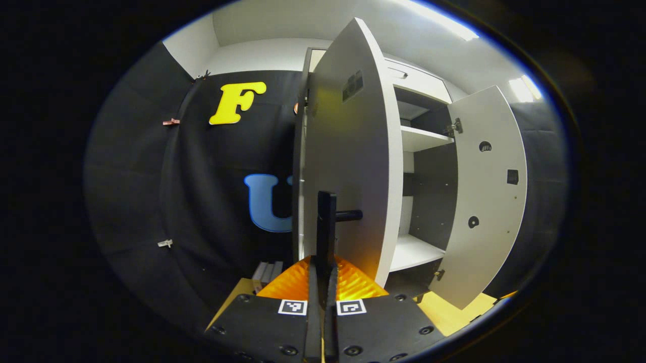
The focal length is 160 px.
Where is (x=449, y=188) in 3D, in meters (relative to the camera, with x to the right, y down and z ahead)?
(0.453, 0.023, 0.440)

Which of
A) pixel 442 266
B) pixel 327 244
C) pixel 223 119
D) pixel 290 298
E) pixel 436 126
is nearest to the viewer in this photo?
pixel 290 298

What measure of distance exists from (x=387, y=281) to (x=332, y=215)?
0.730 m

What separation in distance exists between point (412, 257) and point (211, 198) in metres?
0.921

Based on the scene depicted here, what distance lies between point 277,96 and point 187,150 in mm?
592

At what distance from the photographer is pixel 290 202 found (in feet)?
2.501

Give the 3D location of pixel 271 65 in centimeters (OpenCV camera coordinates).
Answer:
(-32.2, -86.5, 74.4)

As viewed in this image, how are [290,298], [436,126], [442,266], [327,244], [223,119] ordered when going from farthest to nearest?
[223,119], [436,126], [442,266], [327,244], [290,298]

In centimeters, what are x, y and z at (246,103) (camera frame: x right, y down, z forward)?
(-40.2, -48.5, 70.2)

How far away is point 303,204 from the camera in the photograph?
0.335 meters

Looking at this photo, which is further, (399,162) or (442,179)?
(442,179)

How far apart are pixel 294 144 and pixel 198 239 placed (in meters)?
0.825

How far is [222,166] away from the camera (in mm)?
687

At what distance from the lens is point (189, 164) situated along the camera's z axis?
0.626 metres

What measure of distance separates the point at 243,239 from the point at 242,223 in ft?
0.338

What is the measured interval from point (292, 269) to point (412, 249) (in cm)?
59.4

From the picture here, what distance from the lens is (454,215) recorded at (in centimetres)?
40.1

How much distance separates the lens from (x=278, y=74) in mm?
747

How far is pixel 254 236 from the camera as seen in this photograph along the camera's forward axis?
733 mm

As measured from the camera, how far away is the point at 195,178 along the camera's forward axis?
643 millimetres

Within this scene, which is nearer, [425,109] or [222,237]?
[425,109]

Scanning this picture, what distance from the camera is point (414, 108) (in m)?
0.508

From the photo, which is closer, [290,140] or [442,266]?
[442,266]
